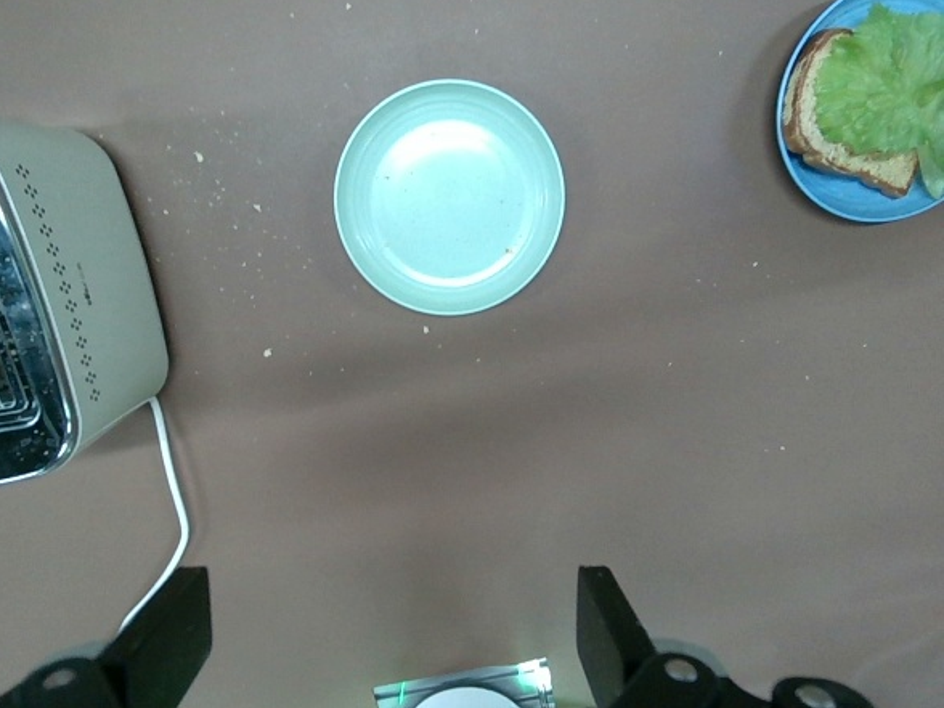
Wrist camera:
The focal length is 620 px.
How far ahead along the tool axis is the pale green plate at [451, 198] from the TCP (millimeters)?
402 mm
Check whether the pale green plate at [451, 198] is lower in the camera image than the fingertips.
no
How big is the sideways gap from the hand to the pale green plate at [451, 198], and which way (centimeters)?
2.4 cm right
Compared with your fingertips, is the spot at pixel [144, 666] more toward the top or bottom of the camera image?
bottom
